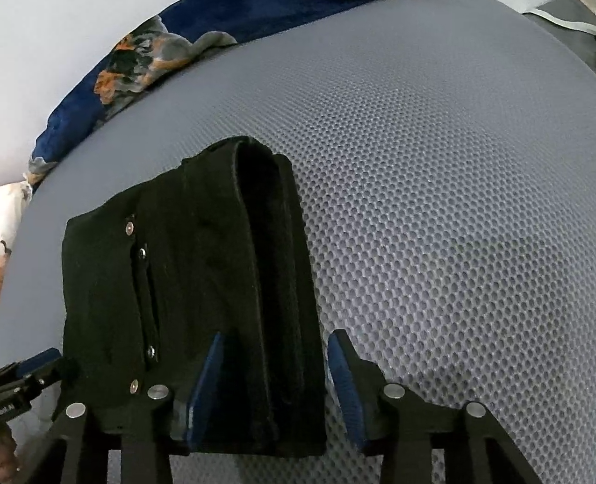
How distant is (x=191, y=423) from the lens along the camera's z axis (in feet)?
0.201

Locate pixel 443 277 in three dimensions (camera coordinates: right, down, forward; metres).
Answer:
(0.079, 0.018, 0.140)

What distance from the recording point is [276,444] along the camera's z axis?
117 millimetres

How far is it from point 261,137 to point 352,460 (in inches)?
9.65

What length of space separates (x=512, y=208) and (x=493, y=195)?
0.015 m

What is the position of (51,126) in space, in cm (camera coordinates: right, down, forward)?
(-54.1, -27.7, 42.8)

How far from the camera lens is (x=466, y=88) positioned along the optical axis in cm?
19.4

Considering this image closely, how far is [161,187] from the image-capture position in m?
0.170

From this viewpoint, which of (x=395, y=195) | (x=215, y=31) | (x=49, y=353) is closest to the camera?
(x=395, y=195)

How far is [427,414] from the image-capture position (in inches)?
2.55

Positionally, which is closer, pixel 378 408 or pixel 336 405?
pixel 378 408

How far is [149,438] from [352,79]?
291 mm

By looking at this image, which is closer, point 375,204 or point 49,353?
point 375,204

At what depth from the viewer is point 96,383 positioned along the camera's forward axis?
165 mm

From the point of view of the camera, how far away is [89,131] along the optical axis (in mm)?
472

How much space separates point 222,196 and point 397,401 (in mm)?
124

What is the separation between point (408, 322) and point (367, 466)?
0.258 ft

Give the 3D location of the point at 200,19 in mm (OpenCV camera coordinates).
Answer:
(-142, -354, 332)

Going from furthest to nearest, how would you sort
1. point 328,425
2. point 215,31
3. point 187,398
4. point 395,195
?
point 215,31, point 395,195, point 328,425, point 187,398

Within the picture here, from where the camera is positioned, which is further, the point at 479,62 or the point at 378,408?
the point at 479,62

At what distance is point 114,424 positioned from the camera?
0.184 ft

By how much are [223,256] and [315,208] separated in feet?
0.235

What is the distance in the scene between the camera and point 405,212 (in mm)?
163
